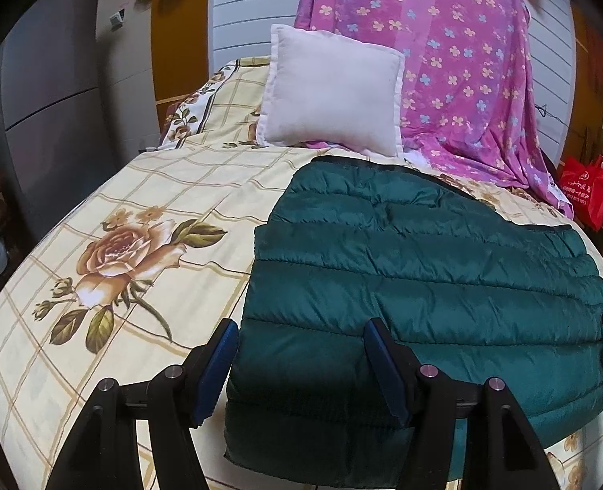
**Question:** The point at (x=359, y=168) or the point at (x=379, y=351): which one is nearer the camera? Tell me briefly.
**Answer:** The point at (x=379, y=351), it seems.

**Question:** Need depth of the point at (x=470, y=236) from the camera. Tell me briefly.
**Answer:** The point at (x=470, y=236) sits about 148 millimeters away.

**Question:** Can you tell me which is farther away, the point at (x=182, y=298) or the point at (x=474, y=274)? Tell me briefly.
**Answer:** I think the point at (x=182, y=298).

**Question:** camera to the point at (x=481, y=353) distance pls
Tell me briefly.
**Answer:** Around 98 millimeters.

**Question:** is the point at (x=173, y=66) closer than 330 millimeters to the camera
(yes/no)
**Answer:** no

